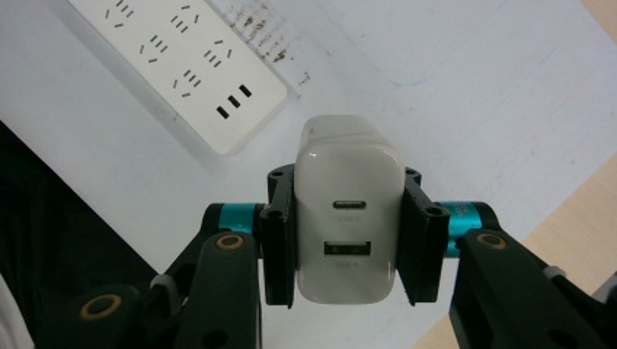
As far as I can tell, the spot at pixel x=179, y=147 is three hundred twelve millimetres from the camera.
Between the spot at pixel x=469, y=263 and the white USB charger at x=347, y=218, the one that lies farther from the camera is the white USB charger at x=347, y=218.
The spot at pixel x=322, y=278 lies at roughly ninety-seven millimetres from the camera.
The spot at pixel x=499, y=106 sits three hundred twenty-two millimetres from the camera.
The range from the camera to the spot at pixel x=376, y=53 is three hundred fifteen millimetres.
The spot at pixel x=258, y=34 lies at roughly three hundred ten millimetres from the camera.
